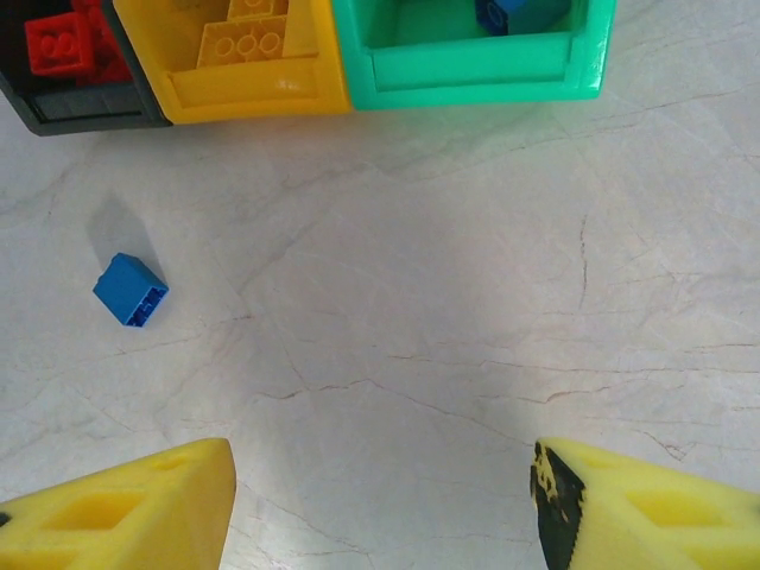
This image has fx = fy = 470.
Operator: Suppose the picture is rotated 360 degrees. Which side of the gripper would the small blue studded plastic brick near <127, 287> then be on, right or left?
[A] right
[B] left
Robot: B
Operator: Gust hitting the yellow bin near <196, 38> on its centre-facing side: would it move right or left in the photo?
[A] right
[B] left
Robot: B
Operator: If the black plastic bin near <54, 107> were pushed a little toward the left edge of the frame, would it get farther from the centre?
[A] yes
[B] no
Robot: A
Operator: Of the two sideways gaps around the small blue studded plastic brick near <127, 287>, is the gap to the left border the larger one?
[A] yes
[B] no
Robot: B
